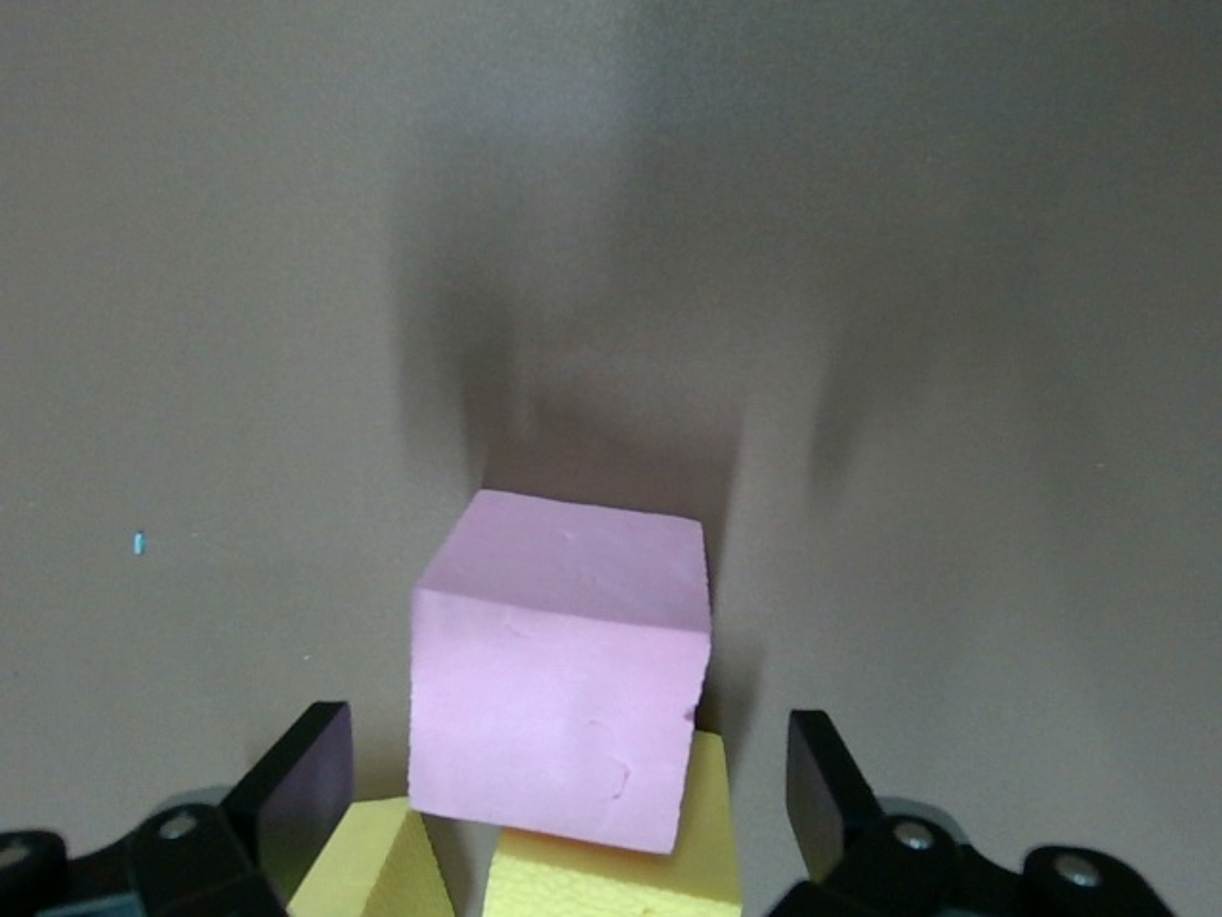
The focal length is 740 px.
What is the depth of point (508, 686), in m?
0.16
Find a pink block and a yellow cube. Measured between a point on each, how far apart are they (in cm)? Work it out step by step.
Pink block: at (558, 612), depth ~ 15.3 cm
Yellow cube: at (541, 877), depth ~ 17.2 cm
Difference in the image plane ~ 6.6 cm
Depth difference = 17.2 - 15.3 = 1.9 cm
Total distance = sqrt(difference in the image plane**2 + depth difference**2) = sqrt(6.6**2 + 1.9**2) = 6.9 cm
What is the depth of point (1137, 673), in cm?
21.3
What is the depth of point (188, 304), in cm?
20.0
